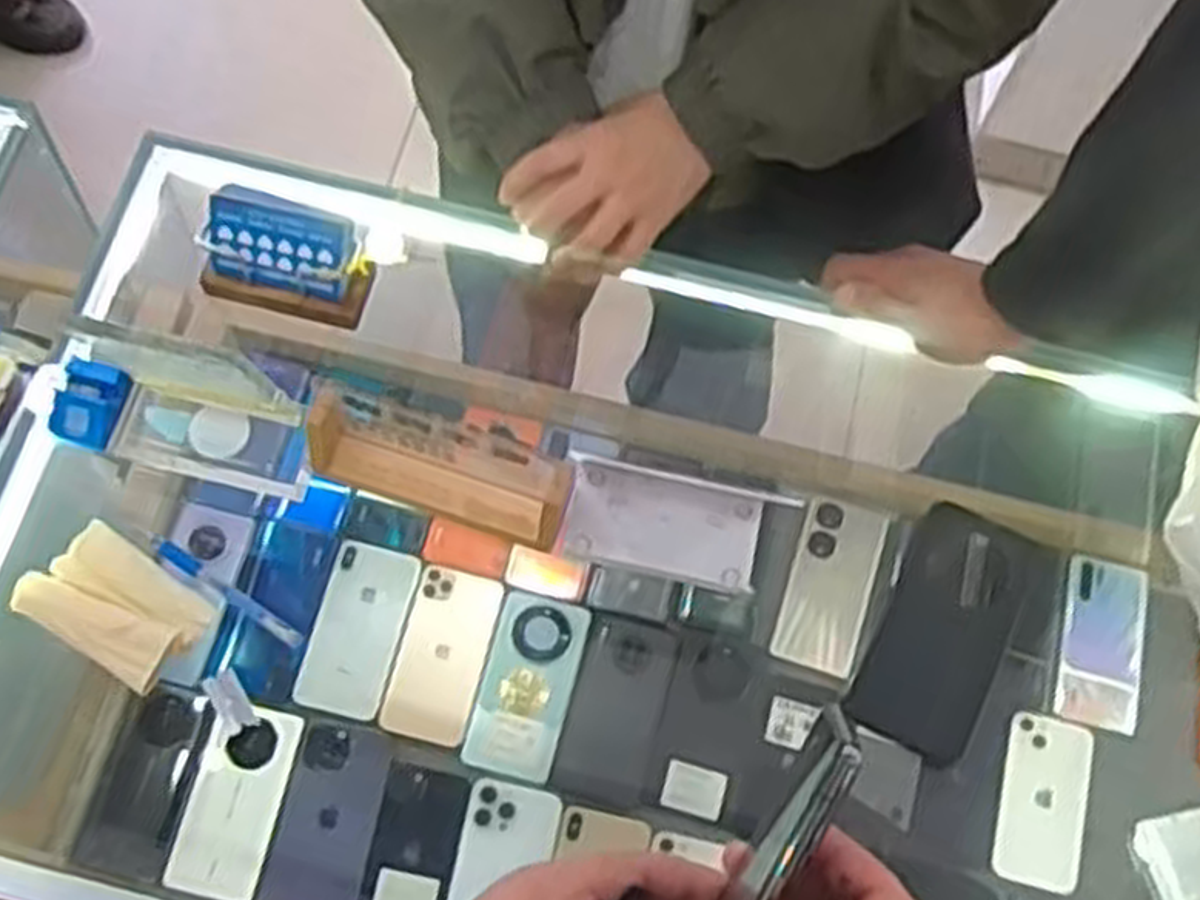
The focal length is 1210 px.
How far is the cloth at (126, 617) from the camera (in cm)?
73.8
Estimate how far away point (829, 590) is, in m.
1.092
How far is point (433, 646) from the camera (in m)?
1.059
